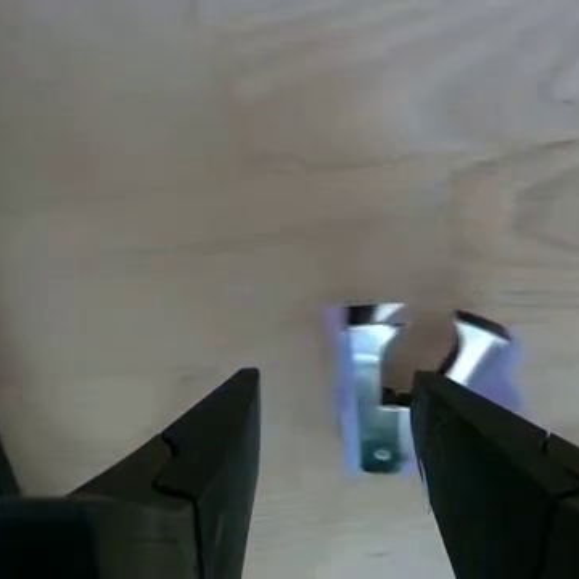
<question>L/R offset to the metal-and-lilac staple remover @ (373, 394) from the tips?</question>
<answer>Right 1.3 centimeters.</answer>
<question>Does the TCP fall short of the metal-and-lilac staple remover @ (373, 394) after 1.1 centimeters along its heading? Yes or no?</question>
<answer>Yes.</answer>
